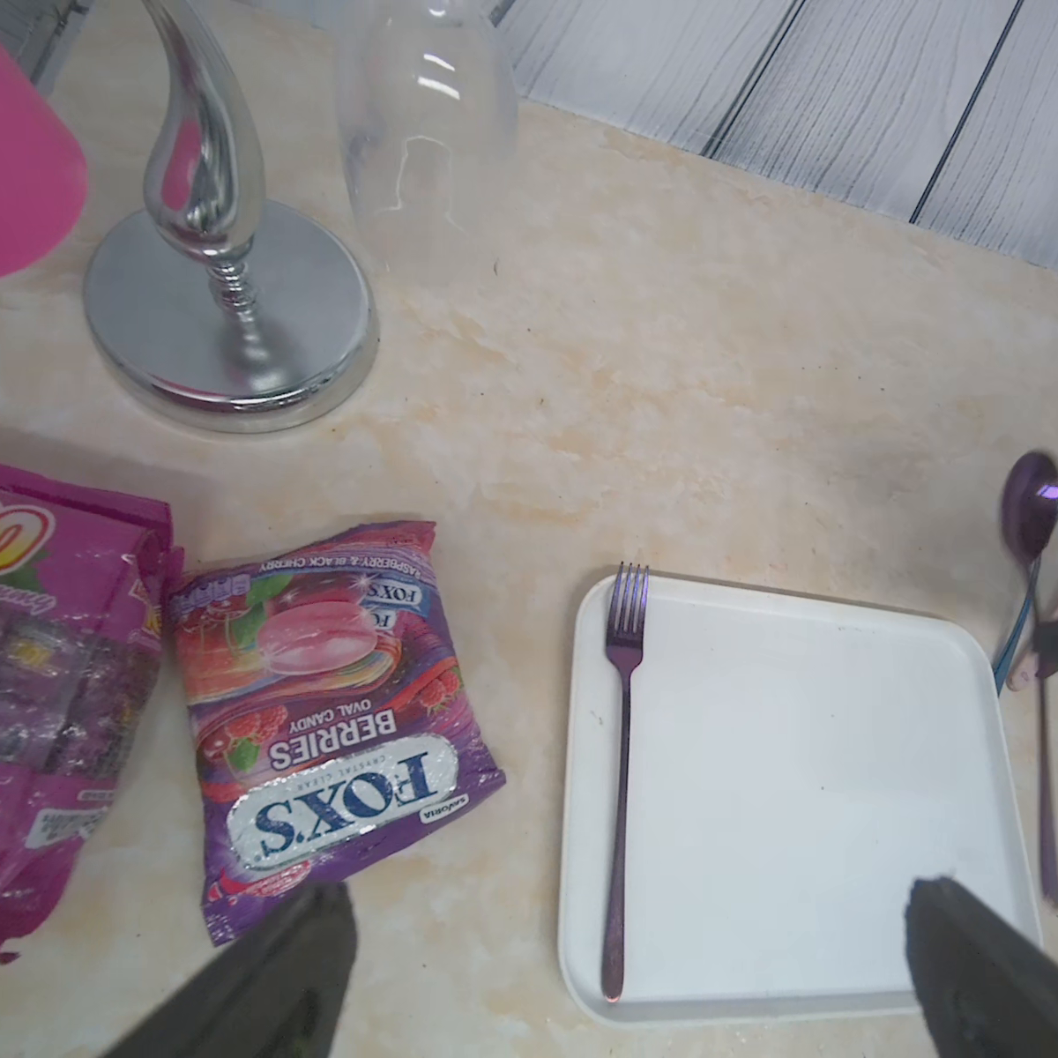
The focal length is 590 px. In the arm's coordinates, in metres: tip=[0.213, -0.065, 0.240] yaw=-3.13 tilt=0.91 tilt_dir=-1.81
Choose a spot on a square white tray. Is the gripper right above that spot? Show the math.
Square white tray: pixel (796, 778)
Spot straight below the gripper: (468, 845)
Error right in the picture: about 0.189 m
Error up in the picture: about 0.033 m
Picture right, in the arm's axes = (cos(yaw), sin(yaw)) = (cos(-3.13), sin(-3.13)) = (-1.000, -0.012)
Picture up, in the arm's axes = (-sin(yaw), cos(yaw)) = (0.012, -1.000)
Move = error right * picture right + error up * picture up = 0.189 * (-1.000, -0.012) + 0.033 * (0.012, -1.000) = (-0.189, -0.035) m
Goal = tip + move = (0.213, -0.065) + (-0.189, -0.035) = (0.024, -0.100) m
Length of the move = sqrt((-0.189)^2 + (-0.035)^2) = 0.192 m
Lined up (within 0.02 m)? 0.192 >= 0.02, so no
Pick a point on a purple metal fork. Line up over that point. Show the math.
Purple metal fork: pixel (628, 657)
Spot straight below the gripper: (468, 845)
Error right in the picture: about 0.082 m
Error up in the picture: about 0.092 m
Picture right, in the arm's axes = (cos(yaw), sin(yaw)) = (cos(-3.13), sin(-3.13)) = (-1.000, -0.012)
Picture up, in the arm's axes = (-sin(yaw), cos(yaw)) = (0.012, -1.000)
Move = error right * picture right + error up * picture up = 0.082 * (-1.000, -0.012) + 0.092 * (0.012, -1.000) = (-0.081, -0.093) m
Goal = tip + move = (0.213, -0.065) + (-0.081, -0.093) = (0.132, -0.158) m
Length of the move = sqrt((-0.081)^2 + (-0.093)^2) = 0.123 m
Lined up before moving (within 0.02 m)? 0.123 >= 0.02, so no
